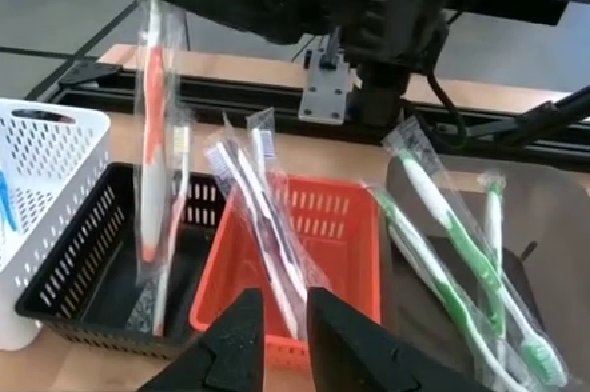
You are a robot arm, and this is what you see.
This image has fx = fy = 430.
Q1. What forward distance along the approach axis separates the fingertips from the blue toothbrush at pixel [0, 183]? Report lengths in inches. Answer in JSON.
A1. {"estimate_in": 9.4}

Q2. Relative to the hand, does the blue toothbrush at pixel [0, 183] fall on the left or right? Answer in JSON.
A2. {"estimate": "left"}

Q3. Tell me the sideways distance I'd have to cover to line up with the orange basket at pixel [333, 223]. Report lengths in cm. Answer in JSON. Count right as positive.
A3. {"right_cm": 6.4}

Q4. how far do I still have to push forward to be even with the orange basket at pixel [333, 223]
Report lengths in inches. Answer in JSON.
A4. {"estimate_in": 9.5}

